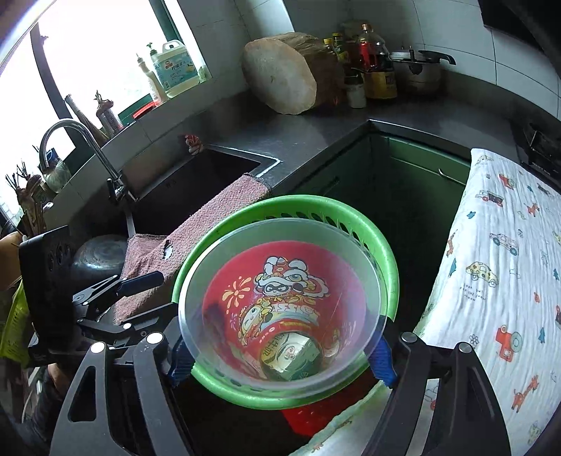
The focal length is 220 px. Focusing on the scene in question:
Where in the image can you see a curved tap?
(101, 156)

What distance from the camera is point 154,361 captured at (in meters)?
0.060

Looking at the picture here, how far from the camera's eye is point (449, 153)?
1.224ft

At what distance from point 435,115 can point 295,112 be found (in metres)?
0.449

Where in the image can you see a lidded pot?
[417,72]

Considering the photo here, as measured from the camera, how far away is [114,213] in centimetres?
55.7

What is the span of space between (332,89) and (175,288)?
1.951 feet

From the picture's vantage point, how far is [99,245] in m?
0.455

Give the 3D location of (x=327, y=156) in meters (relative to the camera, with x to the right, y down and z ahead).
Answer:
(0.105, -0.182, 0.445)

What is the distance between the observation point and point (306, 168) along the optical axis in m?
0.421

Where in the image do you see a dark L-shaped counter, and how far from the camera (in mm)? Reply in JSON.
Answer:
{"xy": [316, 140], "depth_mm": 470}

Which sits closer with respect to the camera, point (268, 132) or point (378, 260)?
point (378, 260)

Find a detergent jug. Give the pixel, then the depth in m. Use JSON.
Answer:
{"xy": [174, 68], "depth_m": 0.526}

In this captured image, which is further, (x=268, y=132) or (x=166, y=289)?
(x=268, y=132)

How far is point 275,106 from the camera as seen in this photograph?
0.682 m

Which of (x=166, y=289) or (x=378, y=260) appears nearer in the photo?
(x=378, y=260)

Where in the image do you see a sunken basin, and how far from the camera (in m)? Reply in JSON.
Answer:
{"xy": [196, 175], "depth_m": 0.679}

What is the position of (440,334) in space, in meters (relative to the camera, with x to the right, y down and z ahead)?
(0.148, 0.088, 0.144)

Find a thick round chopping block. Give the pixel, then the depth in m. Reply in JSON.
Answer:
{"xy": [281, 75], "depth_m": 0.529}

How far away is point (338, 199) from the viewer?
544 millimetres

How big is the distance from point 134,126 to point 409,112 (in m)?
0.886

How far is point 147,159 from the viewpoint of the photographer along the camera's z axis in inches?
24.32

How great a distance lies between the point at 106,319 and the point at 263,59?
0.818 meters
